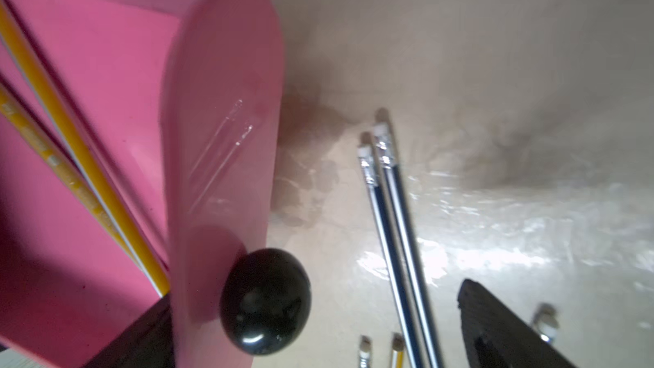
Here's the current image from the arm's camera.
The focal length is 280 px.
Query: How far must the end effector move forward until its tips are level with the yellow pencil at pixel (155, 272)? Answer in a sentence.
Result: Projected onto the approach axis, the distance from the fingertips to the yellow pencil at pixel (155, 272) comes to 0.041 m.
Query: Lateral offset, tool tip to the yellow pencil at pixel (155, 272)? Answer in a sentence.
Result: Seen from the wrist camera, the yellow pencil at pixel (155, 272) is offset from the fingertips by 0.095 m left.
